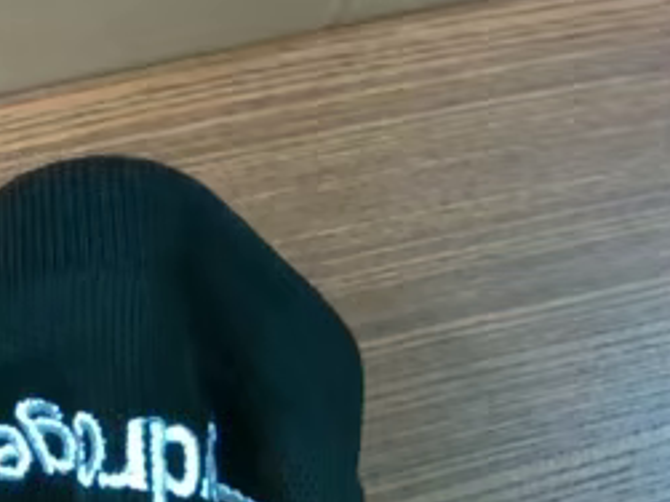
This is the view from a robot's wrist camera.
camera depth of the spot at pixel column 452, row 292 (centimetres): 26
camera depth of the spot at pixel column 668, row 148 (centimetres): 29
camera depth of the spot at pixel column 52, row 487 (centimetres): 8
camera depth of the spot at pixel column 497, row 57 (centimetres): 29
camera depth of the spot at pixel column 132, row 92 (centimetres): 26
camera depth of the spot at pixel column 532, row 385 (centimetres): 25
